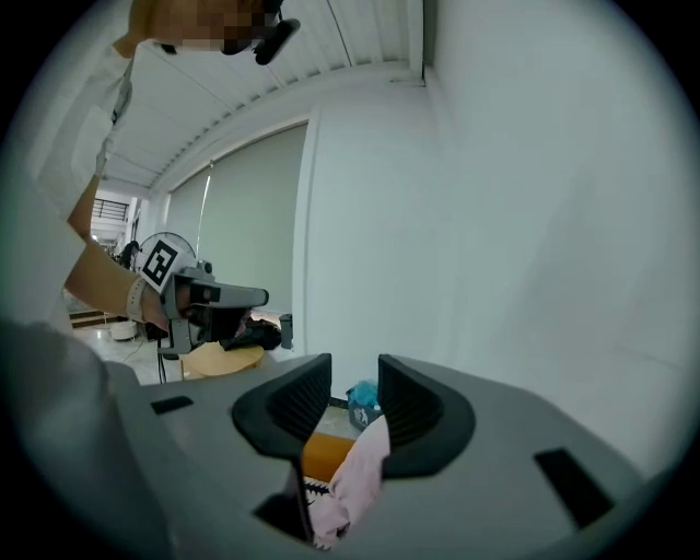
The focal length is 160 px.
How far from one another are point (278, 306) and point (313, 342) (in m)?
0.516

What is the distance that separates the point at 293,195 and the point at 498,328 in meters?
1.642

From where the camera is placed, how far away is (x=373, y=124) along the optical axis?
102.1 centimetres

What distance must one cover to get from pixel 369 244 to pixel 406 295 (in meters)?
0.386

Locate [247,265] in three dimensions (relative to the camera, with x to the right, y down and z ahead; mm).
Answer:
(-1027, -102, 1472)

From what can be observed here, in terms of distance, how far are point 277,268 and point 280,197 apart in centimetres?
66.6

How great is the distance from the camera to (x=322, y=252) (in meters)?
1.080

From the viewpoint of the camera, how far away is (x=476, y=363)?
0.546 m

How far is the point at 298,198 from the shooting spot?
1125 mm

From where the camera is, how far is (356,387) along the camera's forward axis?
871mm

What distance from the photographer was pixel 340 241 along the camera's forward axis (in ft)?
3.454

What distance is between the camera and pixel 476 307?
0.631m

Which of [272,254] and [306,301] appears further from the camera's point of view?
[272,254]

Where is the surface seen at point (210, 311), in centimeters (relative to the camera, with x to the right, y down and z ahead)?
(-20.3, 5.1, 19.2)

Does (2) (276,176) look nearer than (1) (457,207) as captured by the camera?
No

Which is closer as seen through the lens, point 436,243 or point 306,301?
point 436,243

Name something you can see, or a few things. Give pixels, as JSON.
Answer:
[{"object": "cloth", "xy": [357, 481]}]

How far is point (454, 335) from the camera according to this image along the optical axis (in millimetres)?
780
